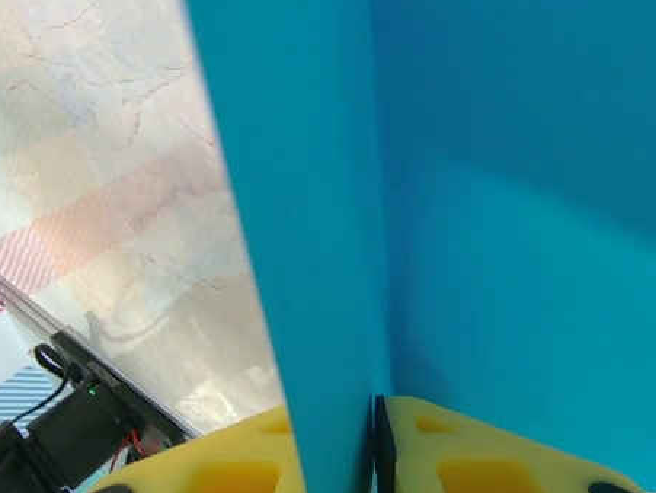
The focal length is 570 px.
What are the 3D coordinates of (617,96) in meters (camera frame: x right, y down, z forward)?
(0.046, -0.024, 0.088)

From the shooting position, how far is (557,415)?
0.423 ft

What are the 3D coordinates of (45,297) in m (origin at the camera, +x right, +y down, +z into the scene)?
(-0.241, 0.043, 0.498)

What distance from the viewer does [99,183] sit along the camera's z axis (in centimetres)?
26.9

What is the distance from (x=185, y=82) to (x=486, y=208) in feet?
0.345

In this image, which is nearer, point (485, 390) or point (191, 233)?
point (485, 390)

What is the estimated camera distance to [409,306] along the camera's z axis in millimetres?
134

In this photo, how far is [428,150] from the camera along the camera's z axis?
114 millimetres

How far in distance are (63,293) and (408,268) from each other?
0.383 m

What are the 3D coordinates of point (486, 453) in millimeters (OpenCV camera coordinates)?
(19, 25, 71)

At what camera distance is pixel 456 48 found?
0.100m

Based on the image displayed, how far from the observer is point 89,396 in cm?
46.2

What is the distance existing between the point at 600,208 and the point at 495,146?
0.022m

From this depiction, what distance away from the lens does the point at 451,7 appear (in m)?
0.097

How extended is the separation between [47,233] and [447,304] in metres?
0.330

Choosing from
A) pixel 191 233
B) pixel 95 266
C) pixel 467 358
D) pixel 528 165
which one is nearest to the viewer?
pixel 528 165

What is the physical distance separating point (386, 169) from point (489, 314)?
0.039 m

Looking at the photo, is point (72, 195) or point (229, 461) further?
point (72, 195)

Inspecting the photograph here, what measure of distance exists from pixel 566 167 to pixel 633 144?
1.2cm

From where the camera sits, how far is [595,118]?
0.091m

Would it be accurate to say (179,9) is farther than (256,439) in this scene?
Yes

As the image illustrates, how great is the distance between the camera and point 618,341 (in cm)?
11.0

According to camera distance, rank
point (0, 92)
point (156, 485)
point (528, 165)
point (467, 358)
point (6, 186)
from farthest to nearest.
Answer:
point (6, 186) > point (0, 92) > point (467, 358) > point (528, 165) > point (156, 485)
